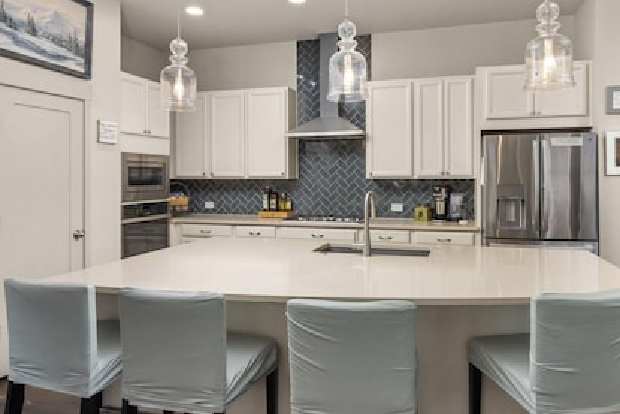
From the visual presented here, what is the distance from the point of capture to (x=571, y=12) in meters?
4.19

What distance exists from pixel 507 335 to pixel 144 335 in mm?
1468

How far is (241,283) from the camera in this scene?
1.94m

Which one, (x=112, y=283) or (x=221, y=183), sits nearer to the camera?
(x=112, y=283)

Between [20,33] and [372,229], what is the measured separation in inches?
123

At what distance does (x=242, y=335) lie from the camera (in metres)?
2.09

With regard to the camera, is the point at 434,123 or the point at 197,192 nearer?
the point at 434,123

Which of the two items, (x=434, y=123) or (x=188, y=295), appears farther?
(x=434, y=123)

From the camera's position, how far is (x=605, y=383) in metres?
1.54

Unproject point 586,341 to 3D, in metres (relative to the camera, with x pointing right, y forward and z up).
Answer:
(0.91, 1.50, -0.44)

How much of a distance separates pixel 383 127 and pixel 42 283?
3.44 metres

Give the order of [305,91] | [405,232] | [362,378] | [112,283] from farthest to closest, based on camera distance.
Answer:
[305,91]
[405,232]
[112,283]
[362,378]

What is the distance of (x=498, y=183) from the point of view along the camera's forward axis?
3.78 metres

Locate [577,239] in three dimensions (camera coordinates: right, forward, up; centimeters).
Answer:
(214, 362, -26)

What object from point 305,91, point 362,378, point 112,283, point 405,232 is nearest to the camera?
point 362,378

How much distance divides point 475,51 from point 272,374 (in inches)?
154

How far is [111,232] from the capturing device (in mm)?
4117

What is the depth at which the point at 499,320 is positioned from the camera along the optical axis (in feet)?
6.61

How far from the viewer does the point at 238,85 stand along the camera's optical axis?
5470 millimetres

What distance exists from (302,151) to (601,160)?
2939 millimetres

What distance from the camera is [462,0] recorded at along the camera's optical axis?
394 centimetres

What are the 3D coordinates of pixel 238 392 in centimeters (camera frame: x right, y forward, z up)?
(-26, 175, -67)

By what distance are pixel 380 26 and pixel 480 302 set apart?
3721 millimetres
